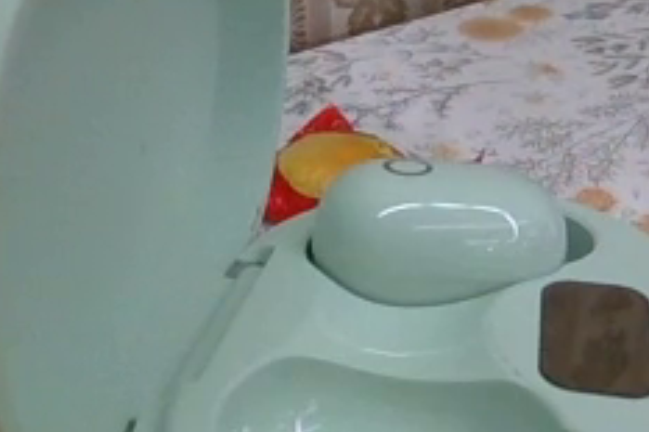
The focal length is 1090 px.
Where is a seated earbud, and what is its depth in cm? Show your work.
Pixel: (427, 221)
Endpoints: (310, 232), (566, 232)
Span in the image = 566 - 310 = 256 px
True span ≈ 2.1 cm
Depth = focal length × true span / span in the image = 1090 × 2.1 / 256 = 8.9 cm
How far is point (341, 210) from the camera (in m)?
0.09
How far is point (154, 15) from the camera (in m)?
0.09
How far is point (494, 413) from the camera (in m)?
0.07
